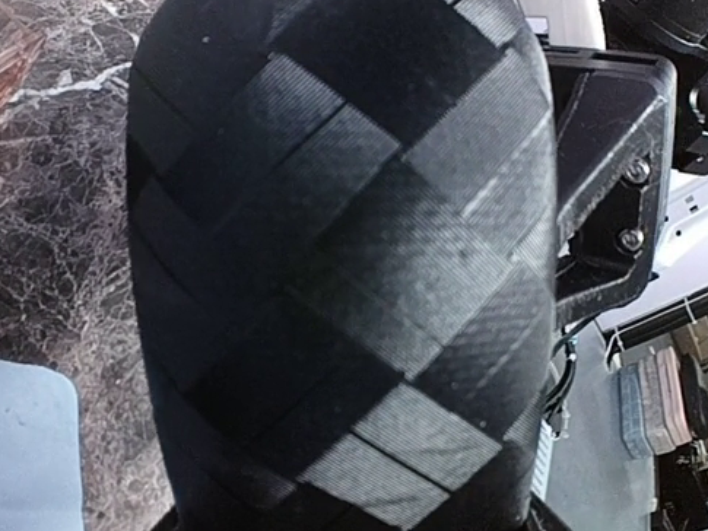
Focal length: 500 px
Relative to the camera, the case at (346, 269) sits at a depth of 5.5 cm.
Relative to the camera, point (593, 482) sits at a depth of 49.4 cm.
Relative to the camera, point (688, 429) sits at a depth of 58.3 cm.
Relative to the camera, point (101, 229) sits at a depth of 20.4 cm.
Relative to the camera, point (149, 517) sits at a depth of 16.7 cm.
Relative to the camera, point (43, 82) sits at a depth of 20.4 cm.
